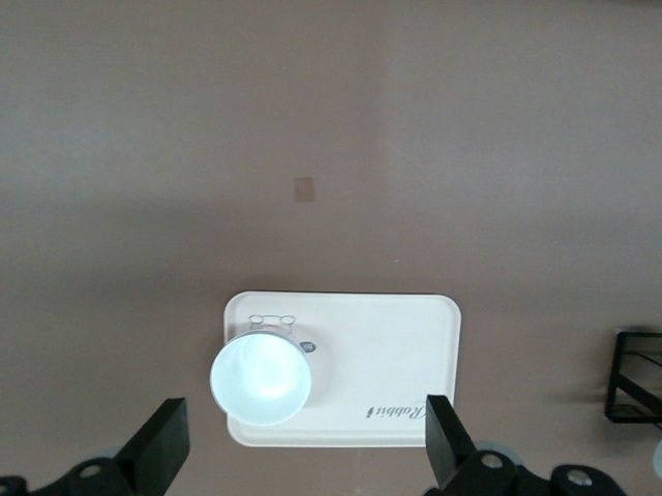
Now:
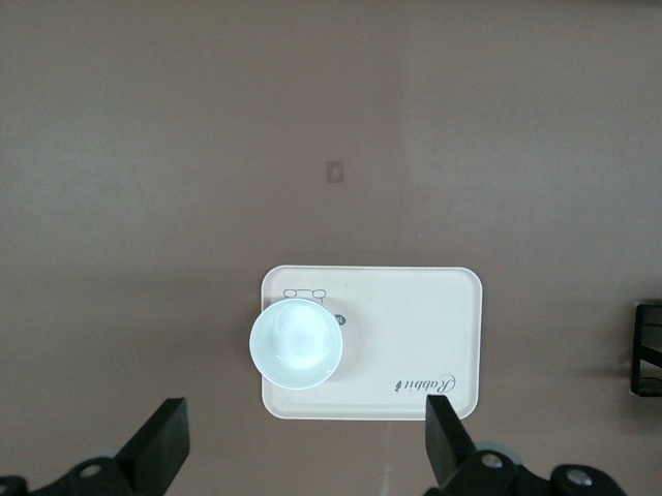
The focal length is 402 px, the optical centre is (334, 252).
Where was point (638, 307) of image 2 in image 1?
[619, 334]
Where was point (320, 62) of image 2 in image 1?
[287, 63]
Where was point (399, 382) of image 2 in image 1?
[371, 409]
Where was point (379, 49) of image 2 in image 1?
[355, 49]
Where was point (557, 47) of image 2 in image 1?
[555, 52]
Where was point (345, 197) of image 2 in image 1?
[316, 218]
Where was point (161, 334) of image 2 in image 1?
[118, 361]
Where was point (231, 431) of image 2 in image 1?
[196, 457]
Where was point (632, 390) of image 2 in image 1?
[606, 414]
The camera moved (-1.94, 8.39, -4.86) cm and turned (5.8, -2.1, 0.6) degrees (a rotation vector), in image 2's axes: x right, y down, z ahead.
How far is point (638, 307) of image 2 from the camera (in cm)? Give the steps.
Same point in image 1: (619, 334)
Lens distortion: small
With the camera's turn undone = (619, 334) rotated by (-5.8, 2.1, -0.6) degrees = (651, 377)
Disparity in y = 377 - 307 = 70 px
Pixels from centre = 377 - 252 = 125 px
Depth = (focal length × move down - pixels from centre × move ahead) / disparity = (402 × 8.39 - 125 × (-4.86)) / 70 = (3372.78 - (-607.5)) / 70 = 3980.28 / 70 = 56.9 cm
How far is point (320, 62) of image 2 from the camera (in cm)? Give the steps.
Same point in image 1: (287, 63)
Lens distortion: small
With the camera's turn undone = (287, 63) rotated by (-5.8, 2.1, -0.6) degrees = (302, 112)
Disparity in y = 112 - 62 = 50 px
Pixels from centre = 112 - 252 = -140 px
Depth = (focal length × move down - pixels from centre × move ahead) / disparity = (402 × 8.39 - (-140) × (-4.86)) / 50 = (3372.78 - 680.4) / 50 = 2692.38 / 50 = 53.8 cm
